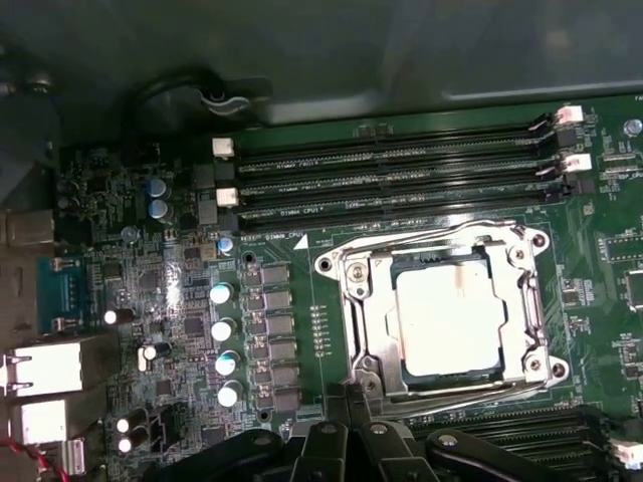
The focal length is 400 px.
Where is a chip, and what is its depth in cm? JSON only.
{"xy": [275, 275], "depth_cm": 16.3}
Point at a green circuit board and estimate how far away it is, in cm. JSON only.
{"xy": [162, 275], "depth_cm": 16.9}
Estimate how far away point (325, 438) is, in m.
0.101
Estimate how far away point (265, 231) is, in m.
0.170
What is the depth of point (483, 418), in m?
0.165
